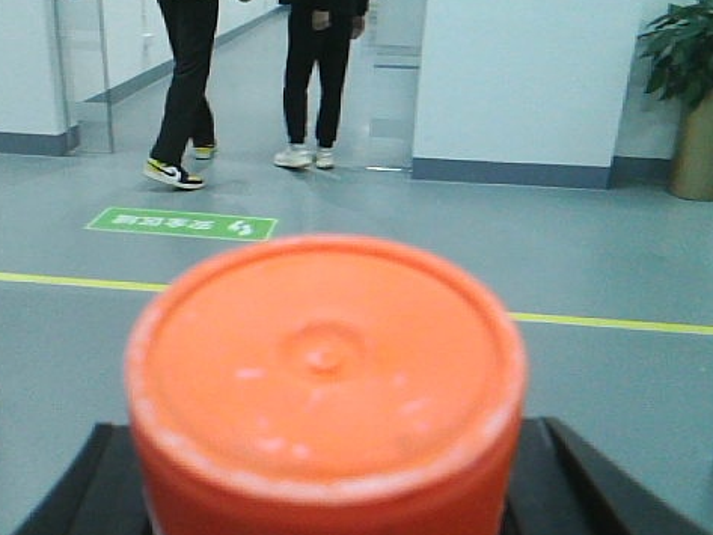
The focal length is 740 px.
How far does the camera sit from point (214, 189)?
3.50m

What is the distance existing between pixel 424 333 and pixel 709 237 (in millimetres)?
3378

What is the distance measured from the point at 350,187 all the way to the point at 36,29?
173.2 cm

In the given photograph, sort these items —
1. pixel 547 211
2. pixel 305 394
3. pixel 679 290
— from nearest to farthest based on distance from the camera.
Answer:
pixel 305 394
pixel 679 290
pixel 547 211

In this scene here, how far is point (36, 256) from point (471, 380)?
2.87 m

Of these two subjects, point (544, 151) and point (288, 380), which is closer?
point (288, 380)

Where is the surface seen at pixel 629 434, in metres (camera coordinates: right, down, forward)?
(0.665, 0.410, 1.876)

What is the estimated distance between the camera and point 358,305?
8.9 cm

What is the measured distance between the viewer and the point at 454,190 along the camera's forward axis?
3.62m

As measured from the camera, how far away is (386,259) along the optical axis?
0.09m

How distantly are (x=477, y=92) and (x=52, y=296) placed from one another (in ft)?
7.16

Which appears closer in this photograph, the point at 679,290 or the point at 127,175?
the point at 679,290

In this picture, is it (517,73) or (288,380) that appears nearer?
(288,380)

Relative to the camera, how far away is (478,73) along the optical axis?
3574 millimetres

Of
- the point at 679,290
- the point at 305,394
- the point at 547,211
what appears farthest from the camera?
the point at 547,211

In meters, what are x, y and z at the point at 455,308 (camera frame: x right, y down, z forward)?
(0.012, 0.005, 0.089)

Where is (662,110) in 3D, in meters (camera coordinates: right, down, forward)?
(1.479, -0.762, 3.733)

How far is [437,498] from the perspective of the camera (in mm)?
73

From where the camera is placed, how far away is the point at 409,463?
0.07m

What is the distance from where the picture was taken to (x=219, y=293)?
9.0 centimetres

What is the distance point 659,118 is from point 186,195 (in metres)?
2.31

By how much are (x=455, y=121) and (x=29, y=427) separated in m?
2.53

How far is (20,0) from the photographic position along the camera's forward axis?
3574 millimetres
